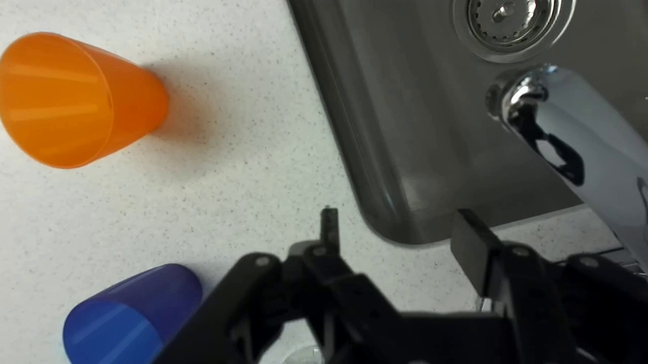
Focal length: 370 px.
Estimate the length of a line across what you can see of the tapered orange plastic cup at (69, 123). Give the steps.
Real size ~ 8.0 cm
Endpoints: (54, 167), (97, 48)
Size in pixels = sqrt((97 - 54)**2 + (167 - 48)**2) = 127 px
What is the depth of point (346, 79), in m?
0.397
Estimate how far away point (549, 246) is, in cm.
27.4
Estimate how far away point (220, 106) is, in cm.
28.8
